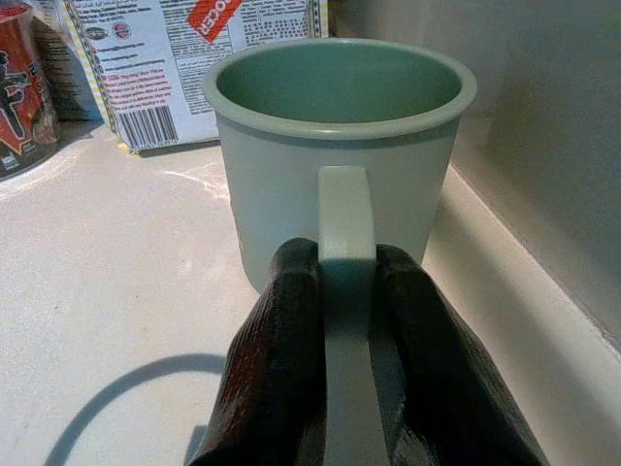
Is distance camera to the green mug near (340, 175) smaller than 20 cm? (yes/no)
Yes
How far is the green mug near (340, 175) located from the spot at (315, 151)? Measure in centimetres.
0.9 cm
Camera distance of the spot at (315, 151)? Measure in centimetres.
10.2 cm
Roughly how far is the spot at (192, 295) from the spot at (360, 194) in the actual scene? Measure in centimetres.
9.8 cm
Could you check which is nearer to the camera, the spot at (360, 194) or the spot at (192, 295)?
The spot at (360, 194)
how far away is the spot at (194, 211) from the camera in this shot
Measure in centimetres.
20.9 cm
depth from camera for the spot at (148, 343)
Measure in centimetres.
14.4 cm
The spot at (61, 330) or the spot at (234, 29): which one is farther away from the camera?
The spot at (234, 29)
